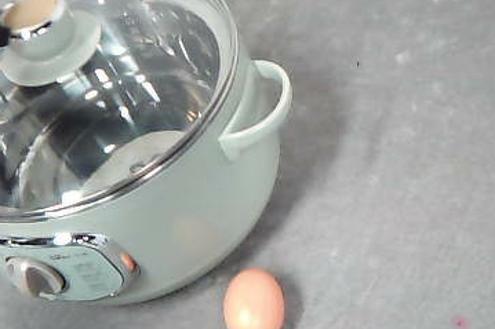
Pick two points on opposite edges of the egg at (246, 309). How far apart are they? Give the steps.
Actual size ≈ 4.2 cm
Edges: (224, 309), (284, 309)
Apparent size = 284 - 224 = 60 px
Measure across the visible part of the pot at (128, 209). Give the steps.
Actual size ≈ 19.2 cm
Edges: (25, 37), (219, 260)
Apparent size = √((219 - 25)² + (260 - 37)²) = 296 px
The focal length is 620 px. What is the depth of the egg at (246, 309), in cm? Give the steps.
Depth = focal length × actual size / apparent size = 620 × 4.2 / 60 = 43.4 cm
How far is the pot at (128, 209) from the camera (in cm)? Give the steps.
Depth = focal length × actual size / apparent size = 620 × 19.2 / 296 = 40.2 cm
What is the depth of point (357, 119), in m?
0.54
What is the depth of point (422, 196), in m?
0.48
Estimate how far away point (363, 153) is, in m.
0.52
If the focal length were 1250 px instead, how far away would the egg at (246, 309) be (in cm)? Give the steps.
Depth = focal length × actual size / apparent size = 1250 × 4.2 / 60 = 87.5 cm
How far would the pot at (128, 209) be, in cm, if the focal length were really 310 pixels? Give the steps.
Depth = focal length × actual size / apparent size = 310 × 19.2 / 296 = 20.1 cm
